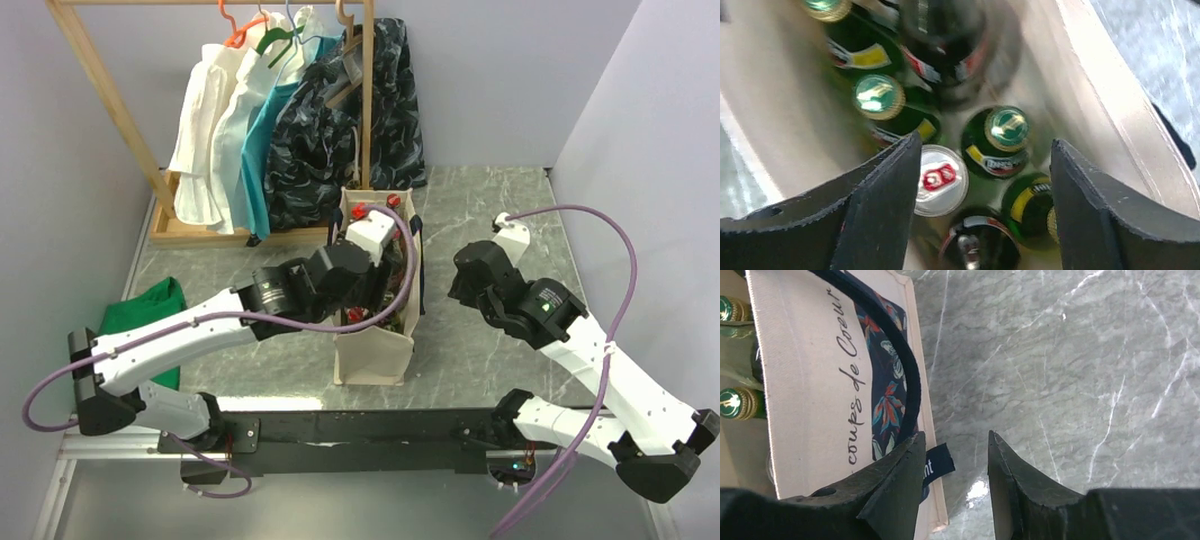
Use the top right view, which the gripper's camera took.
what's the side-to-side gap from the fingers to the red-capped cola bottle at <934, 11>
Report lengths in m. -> Centering the tool tip on the red-capped cola bottle at <934, 11> calls for a sideways translation of 0.032 metres left.
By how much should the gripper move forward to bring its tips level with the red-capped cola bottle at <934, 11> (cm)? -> The forward distance from the fingertips along the tool axis to the red-capped cola bottle at <934, 11> is 9.3 centimetres.
